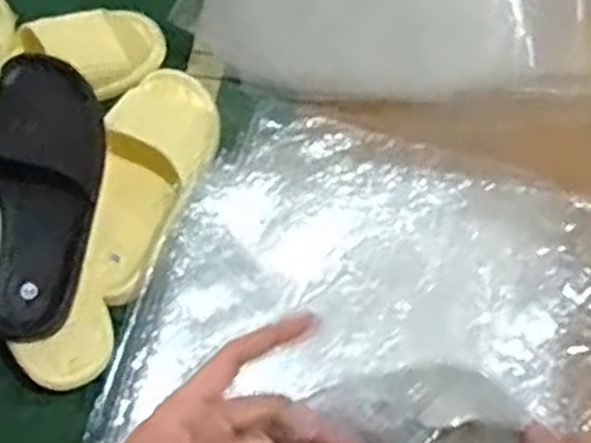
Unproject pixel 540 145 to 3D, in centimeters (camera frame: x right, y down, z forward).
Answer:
(23.1, -7.1, 80.4)

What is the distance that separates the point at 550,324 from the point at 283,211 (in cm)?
25.5

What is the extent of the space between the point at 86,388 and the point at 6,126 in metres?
0.23

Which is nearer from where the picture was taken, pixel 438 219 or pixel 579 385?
pixel 579 385

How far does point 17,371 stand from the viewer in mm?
717

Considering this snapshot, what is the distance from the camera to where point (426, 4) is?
89.8cm

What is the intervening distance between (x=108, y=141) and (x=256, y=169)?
137mm

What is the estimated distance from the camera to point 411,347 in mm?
723

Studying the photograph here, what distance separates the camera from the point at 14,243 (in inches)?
26.83

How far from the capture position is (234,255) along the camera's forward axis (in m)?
0.74

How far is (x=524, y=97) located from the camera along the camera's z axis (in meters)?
0.83

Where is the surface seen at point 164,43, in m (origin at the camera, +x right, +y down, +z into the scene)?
(-0.135, -0.180, 0.874)

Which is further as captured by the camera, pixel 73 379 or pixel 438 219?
pixel 438 219

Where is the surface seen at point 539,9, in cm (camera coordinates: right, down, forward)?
(25.0, -21.6, 88.5)

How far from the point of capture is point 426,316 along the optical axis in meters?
0.73

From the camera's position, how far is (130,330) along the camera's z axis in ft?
2.36

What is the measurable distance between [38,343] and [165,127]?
0.24 m

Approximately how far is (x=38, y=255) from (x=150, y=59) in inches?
10.43

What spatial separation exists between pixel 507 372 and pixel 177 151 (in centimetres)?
35.8

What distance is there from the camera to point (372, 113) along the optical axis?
0.85m
